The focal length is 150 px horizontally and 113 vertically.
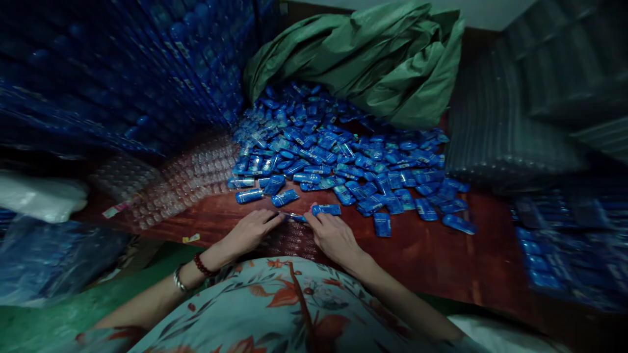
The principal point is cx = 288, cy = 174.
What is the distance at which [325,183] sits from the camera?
40.0 cm

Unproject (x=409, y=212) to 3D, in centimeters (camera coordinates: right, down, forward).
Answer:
(31.1, 12.8, 39.6)

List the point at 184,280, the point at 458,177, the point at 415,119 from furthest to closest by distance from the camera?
the point at 458,177 → the point at 415,119 → the point at 184,280

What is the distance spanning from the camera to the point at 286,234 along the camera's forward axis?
37.1cm

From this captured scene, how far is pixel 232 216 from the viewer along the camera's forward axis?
1.263 feet

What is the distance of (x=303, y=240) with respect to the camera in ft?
1.206

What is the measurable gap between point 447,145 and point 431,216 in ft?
0.983

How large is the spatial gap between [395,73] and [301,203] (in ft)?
1.336

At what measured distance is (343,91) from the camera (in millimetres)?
391

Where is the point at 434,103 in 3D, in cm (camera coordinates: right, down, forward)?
(30.0, -19.5, 31.5)

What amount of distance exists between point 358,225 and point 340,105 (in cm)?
47.8

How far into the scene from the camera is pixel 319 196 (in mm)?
409

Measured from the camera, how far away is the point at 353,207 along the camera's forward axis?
0.398 meters

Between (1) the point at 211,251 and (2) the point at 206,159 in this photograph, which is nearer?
(1) the point at 211,251

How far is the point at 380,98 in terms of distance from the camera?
0.349 m

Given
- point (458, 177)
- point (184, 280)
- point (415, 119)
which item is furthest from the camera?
point (458, 177)

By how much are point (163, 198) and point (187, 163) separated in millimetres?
131

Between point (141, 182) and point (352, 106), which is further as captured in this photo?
point (352, 106)

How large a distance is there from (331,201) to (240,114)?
419mm

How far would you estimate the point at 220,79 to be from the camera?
337 mm

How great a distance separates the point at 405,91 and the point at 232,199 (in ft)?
1.685

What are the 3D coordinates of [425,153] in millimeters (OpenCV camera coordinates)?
(385, -83, 432)
